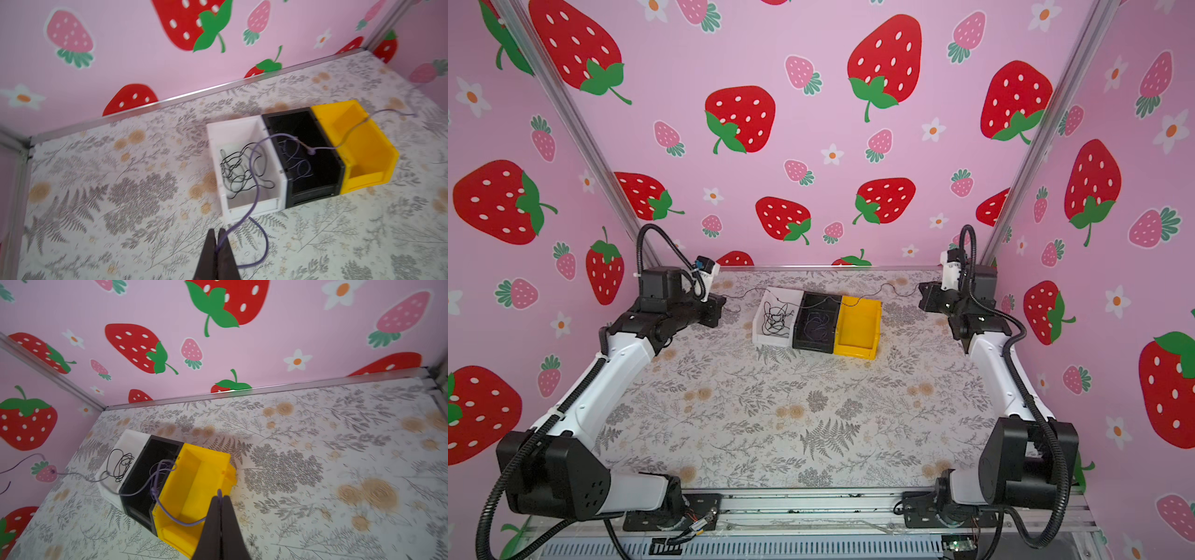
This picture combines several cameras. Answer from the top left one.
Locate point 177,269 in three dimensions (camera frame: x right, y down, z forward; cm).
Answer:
(-7.2, 20.4, 27.5)

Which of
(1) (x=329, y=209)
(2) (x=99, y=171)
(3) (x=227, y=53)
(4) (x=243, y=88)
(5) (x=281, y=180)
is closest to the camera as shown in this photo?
(5) (x=281, y=180)

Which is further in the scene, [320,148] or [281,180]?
[320,148]

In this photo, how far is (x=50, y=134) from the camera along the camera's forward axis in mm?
390

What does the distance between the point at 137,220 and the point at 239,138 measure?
268 mm

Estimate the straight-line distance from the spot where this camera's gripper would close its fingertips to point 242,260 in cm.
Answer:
24.0

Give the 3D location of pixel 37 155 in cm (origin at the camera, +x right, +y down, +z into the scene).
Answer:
(-42.1, 2.3, 36.3)

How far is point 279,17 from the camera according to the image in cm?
39.8

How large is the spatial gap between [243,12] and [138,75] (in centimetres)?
28.4

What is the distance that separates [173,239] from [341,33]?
0.746 meters

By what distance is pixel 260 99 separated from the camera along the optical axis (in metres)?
0.450

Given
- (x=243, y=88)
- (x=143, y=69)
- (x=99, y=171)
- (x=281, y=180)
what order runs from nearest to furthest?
(x=281, y=180) → (x=99, y=171) → (x=143, y=69) → (x=243, y=88)

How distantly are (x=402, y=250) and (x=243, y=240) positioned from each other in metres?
0.299

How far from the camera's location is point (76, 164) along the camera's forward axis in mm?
357

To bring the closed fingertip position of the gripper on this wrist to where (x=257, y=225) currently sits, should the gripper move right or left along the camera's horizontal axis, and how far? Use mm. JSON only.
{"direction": "right", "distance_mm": 77}

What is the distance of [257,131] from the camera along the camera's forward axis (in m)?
0.343

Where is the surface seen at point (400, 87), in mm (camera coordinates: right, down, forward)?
(561, -168, 483)

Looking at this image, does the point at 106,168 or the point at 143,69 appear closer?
the point at 106,168

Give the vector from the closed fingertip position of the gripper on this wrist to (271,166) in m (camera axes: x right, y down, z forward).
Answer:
(0.104, -0.012, 0.215)

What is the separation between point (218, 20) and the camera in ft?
1.169

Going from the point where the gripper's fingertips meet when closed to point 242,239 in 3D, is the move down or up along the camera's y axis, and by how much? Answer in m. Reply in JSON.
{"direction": "down", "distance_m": 0.117}

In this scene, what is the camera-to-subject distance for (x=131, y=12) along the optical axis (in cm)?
29.4

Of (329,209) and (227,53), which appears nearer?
(329,209)

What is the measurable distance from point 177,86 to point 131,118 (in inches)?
5.76

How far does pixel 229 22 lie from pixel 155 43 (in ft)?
0.584

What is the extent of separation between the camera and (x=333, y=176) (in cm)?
30.6

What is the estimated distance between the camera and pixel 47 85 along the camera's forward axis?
1.099ft
